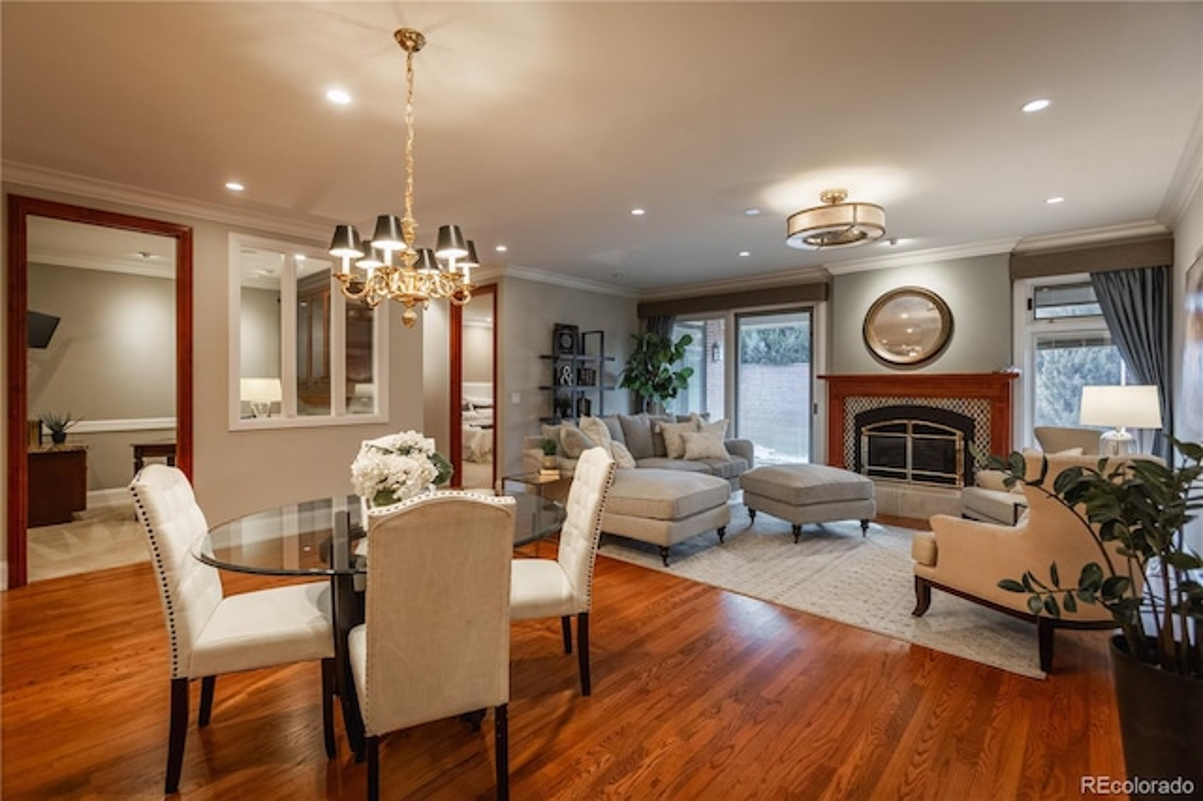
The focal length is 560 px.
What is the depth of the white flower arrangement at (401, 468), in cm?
203.3
